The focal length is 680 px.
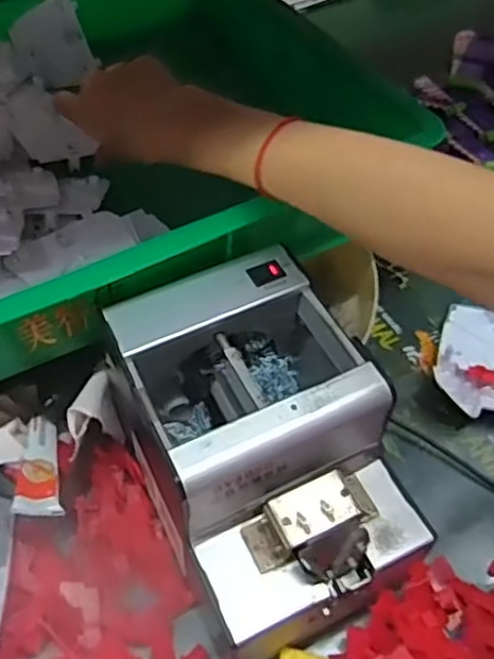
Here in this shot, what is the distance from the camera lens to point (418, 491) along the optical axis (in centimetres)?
50.5

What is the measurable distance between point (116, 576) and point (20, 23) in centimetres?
46.7

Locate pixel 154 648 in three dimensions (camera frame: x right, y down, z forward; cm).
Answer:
(-5.7, 18.7, 42.8)

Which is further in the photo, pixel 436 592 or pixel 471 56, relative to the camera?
pixel 471 56

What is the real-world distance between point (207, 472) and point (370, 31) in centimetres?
167.7

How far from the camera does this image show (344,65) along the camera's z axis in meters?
0.503

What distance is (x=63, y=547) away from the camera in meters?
0.440

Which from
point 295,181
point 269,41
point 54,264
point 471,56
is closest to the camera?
point 295,181

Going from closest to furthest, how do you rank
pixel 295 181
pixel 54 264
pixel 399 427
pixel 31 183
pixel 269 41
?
pixel 295 181 < pixel 54 264 < pixel 31 183 < pixel 399 427 < pixel 269 41

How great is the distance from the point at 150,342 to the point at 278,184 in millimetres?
114

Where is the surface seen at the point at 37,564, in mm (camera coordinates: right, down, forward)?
(-132, 144, 432)

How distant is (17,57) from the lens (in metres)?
0.581

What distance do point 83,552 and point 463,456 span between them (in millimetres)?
267

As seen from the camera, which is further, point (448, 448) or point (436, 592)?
point (448, 448)

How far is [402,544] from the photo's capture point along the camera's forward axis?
392mm

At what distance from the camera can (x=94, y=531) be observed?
44.8cm

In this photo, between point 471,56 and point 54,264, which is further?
point 471,56

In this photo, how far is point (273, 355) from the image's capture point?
46.3 cm

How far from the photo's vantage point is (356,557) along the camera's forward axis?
0.382 metres

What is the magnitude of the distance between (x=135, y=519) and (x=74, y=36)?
0.423 m

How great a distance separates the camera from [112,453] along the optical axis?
0.477 m

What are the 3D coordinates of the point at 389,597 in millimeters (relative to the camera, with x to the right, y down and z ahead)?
(81, 153, 431)

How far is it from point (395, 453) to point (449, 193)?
0.246 metres
